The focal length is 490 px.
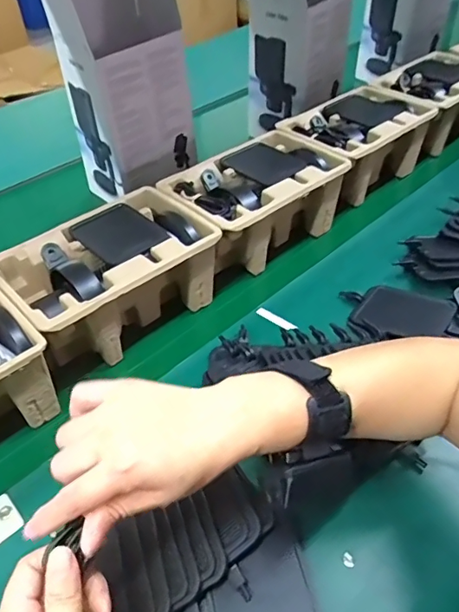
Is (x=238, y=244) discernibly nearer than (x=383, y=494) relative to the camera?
No

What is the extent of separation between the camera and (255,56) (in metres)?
0.88

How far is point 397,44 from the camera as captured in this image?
1090mm

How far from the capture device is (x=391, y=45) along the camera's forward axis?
43.31 inches

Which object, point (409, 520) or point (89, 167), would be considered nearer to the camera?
point (409, 520)

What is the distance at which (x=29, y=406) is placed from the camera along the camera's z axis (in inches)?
18.81

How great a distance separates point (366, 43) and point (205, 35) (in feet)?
3.67

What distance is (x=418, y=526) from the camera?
416 millimetres

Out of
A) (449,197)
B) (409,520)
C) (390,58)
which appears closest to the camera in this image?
(409,520)

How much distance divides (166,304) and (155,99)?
1.001 ft

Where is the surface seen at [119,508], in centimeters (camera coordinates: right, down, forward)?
(-6.7, 12.3, 29.6)

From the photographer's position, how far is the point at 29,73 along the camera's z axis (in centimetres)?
186.1

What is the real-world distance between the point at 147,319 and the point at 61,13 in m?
0.40

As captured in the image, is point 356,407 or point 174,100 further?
point 174,100

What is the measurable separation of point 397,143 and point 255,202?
0.31 metres

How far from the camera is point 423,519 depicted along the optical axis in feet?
1.38

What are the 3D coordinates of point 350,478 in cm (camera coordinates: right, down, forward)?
(10.9, 15.5, 43.8)

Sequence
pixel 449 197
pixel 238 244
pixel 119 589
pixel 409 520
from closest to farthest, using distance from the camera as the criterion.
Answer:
pixel 119 589 < pixel 409 520 < pixel 238 244 < pixel 449 197

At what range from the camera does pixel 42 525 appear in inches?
11.60

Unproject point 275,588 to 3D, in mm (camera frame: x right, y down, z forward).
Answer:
(35, 214, 367)

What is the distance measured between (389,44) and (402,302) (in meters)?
0.78

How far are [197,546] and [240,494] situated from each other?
51 millimetres

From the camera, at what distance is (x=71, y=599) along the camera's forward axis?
278 millimetres
